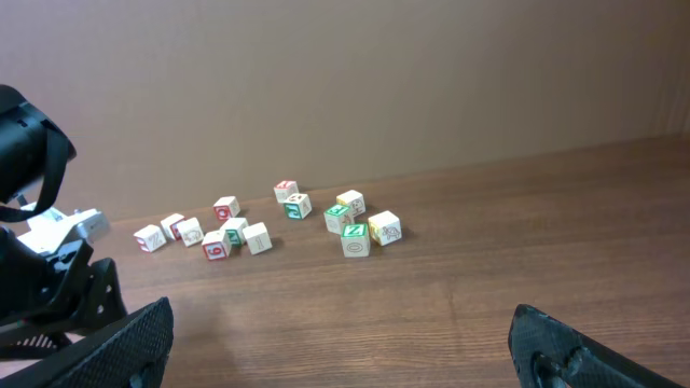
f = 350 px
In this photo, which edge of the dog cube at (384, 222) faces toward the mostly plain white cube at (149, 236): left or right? left
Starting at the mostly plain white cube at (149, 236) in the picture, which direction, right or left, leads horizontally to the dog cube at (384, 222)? right
